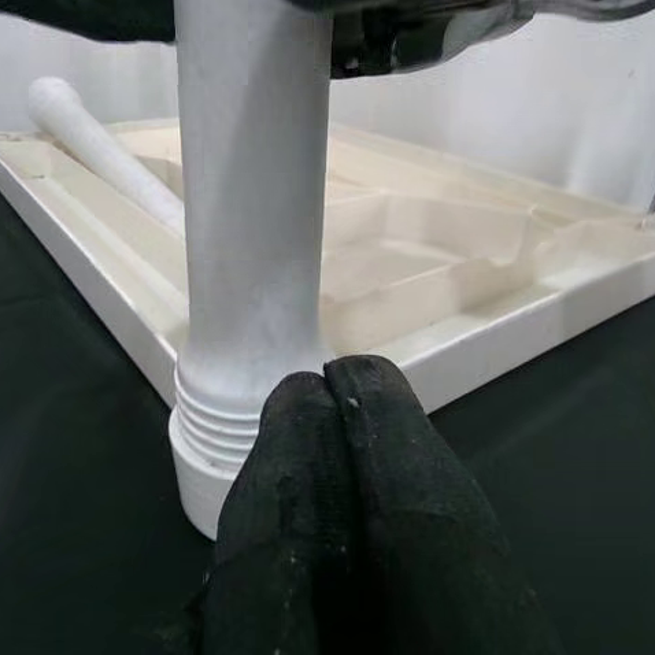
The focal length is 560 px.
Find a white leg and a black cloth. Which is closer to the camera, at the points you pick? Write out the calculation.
White leg: pixel (254, 52), depth ≈ 11.6 cm
Black cloth: pixel (22, 525), depth ≈ 19.0 cm
Comparison: 11.6 < 19.0
Closer: white leg
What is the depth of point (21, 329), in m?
0.296
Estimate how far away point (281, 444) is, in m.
0.070
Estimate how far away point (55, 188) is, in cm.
40.8
